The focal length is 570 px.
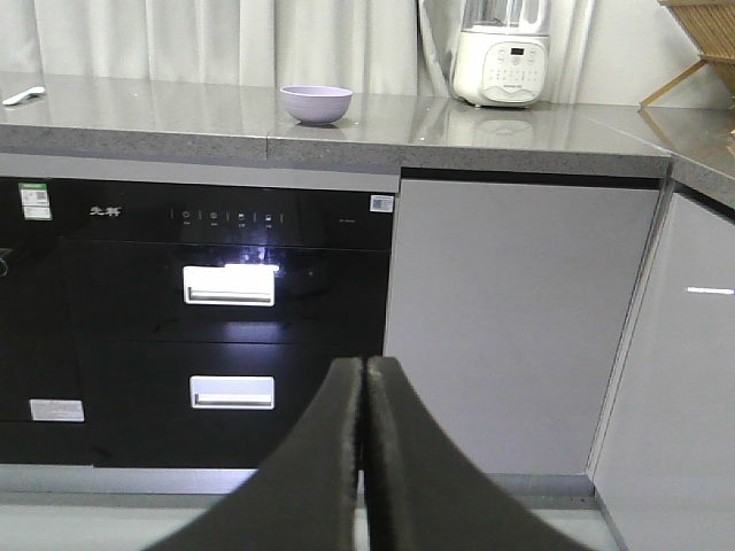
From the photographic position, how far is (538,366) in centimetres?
113.9

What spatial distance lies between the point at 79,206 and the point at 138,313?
0.22 m

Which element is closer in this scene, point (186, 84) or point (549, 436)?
point (549, 436)

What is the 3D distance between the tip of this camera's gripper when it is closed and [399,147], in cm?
84.5

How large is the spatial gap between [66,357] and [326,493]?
117.7 cm

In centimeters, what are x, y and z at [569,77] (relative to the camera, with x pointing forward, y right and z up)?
(150.0, 53.0, 47.3)

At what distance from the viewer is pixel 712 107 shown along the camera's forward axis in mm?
1546

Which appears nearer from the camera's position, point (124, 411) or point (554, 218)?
point (554, 218)

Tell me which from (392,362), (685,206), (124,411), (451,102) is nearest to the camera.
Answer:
(392,362)

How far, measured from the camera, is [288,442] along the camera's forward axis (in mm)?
83

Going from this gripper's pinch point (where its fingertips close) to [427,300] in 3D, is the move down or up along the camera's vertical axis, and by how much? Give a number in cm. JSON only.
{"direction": "down", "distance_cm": 5.0}

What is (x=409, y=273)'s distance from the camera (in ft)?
3.43

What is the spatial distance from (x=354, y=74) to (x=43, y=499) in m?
1.24

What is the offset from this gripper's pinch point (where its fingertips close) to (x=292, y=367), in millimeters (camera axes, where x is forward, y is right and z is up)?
(1002, -146, -187)

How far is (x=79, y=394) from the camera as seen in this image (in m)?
1.13

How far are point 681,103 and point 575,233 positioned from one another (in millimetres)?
794

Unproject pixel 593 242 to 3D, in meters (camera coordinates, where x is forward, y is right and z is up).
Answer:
(1.029, 0.407, 0.027)

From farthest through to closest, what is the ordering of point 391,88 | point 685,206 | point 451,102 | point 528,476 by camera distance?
point 391,88
point 451,102
point 528,476
point 685,206

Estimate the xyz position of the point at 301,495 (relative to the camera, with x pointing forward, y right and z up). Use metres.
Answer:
(0.069, -0.008, -0.029)

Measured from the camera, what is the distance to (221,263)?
40.44 inches

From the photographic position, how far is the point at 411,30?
1.46 m

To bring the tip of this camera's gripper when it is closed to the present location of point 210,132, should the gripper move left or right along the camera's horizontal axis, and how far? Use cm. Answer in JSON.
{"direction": "left", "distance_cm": 25.3}

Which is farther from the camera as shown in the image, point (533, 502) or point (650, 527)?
point (533, 502)

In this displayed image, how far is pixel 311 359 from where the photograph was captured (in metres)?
1.12

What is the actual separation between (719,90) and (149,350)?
1.55 metres

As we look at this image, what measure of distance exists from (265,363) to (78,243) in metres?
0.40

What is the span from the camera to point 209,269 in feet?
3.38
